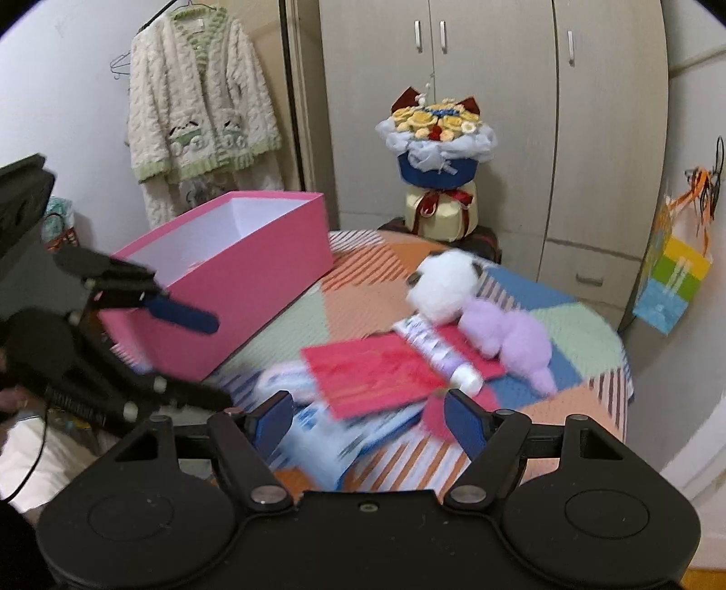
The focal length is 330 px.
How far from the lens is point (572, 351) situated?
0.328 meters

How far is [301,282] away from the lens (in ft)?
1.402

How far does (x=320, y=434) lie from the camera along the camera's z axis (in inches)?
9.47

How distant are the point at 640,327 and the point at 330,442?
104.2cm

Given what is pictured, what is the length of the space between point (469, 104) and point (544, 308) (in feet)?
1.922

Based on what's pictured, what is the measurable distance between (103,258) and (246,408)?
18.4cm

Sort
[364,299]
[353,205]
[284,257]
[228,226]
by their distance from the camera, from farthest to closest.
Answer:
[353,205]
[228,226]
[364,299]
[284,257]

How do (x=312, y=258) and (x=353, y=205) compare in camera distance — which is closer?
(x=312, y=258)

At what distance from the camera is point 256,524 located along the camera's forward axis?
4.8 cm

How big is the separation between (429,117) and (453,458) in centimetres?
69.8

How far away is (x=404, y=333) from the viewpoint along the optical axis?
0.322m

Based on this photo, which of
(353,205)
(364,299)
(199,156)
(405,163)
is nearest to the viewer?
(364,299)

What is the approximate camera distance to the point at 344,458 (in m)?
0.223

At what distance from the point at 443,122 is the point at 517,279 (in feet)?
1.397

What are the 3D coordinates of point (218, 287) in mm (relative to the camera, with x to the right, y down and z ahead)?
(-147, -31, 313)

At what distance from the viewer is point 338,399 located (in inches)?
9.58

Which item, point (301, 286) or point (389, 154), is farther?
point (389, 154)

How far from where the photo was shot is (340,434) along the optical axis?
0.239 m

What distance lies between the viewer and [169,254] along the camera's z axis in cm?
44.1

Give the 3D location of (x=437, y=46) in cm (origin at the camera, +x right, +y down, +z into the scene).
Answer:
(19.8, -76.3, 70.0)

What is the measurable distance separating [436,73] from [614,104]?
51.3 cm

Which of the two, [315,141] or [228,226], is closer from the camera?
[228,226]

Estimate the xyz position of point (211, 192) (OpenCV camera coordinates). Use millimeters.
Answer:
(-750, -616, 1434)
